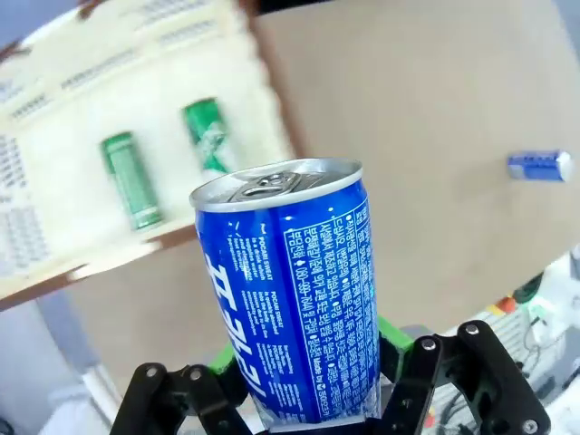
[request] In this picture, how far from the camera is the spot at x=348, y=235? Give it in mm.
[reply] I'd say 88 mm.
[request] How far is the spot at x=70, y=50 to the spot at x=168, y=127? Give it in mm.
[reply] Around 182 mm, point to point.
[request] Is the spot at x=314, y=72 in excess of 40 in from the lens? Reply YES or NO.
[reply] NO
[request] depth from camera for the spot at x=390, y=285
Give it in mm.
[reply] The camera is 506 mm from the spot at x=390, y=285.
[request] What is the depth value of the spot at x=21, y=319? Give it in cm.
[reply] Maybe 95.1 cm.
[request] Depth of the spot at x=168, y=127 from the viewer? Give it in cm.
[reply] Around 42.6 cm.
